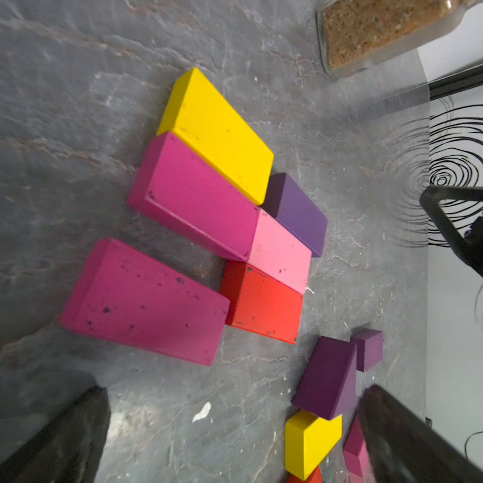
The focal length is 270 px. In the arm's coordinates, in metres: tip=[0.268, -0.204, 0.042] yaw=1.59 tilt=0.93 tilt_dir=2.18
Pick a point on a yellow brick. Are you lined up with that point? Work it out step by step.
Yellow brick: pixel (201, 118)
Spot straight below the gripper: (172, 366)
Gap right in the picture ≈ 0.006 m
Gap up in the picture ≈ 0.101 m
Picture right, in the arm's axes = (cos(yaw), sin(yaw)) = (cos(1.59), sin(1.59)) = (-0.019, 1.000)
Picture up, in the arm's axes = (-sin(yaw), cos(yaw)) = (-1.000, -0.019)
Move = gap right × picture right + gap up × picture up = 0.006 × (-0.019, 1.000) + 0.101 × (-1.000, -0.019) = (-0.101, 0.004) m
Goal = tip + move = (0.268, -0.204) + (-0.101, 0.004) = (0.167, -0.200) m
Length of the move = √((-0.101)² + 0.004²) = 0.101 m
Lined up (within 0.02 m)? 0.101 ≥ 0.02, so no
